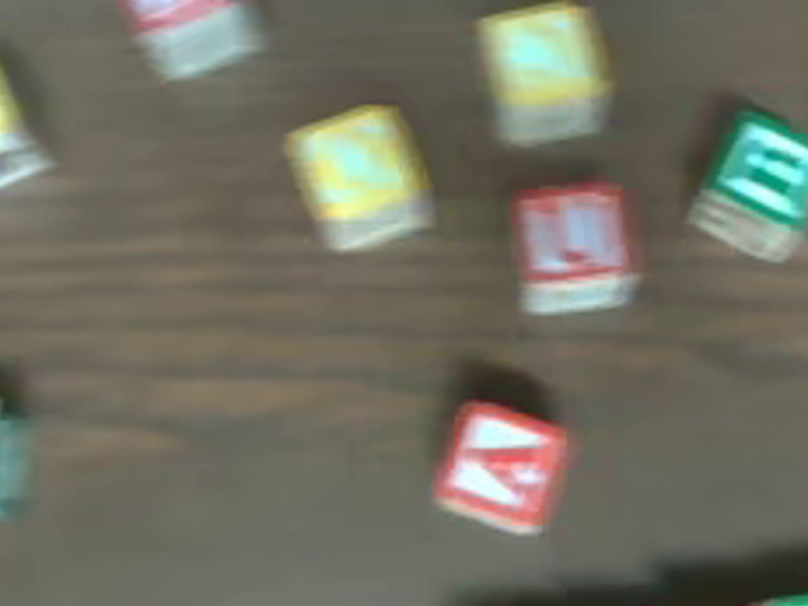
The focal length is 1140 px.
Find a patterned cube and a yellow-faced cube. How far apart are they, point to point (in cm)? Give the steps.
Patterned cube: at (351, 152), depth ~ 34.1 cm
Yellow-faced cube: at (547, 78), depth ~ 34.9 cm
Gap across the image ~ 6.4 cm
Depth gap = 34.9 - 34.1 = 0.8 cm
Total distance = sqrt(gap across the image**2 + depth gap**2) = sqrt(6.4**2 + 0.8**2) = 6.4 cm
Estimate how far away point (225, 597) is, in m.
0.344
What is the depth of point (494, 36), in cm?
35.1
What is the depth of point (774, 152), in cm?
35.1
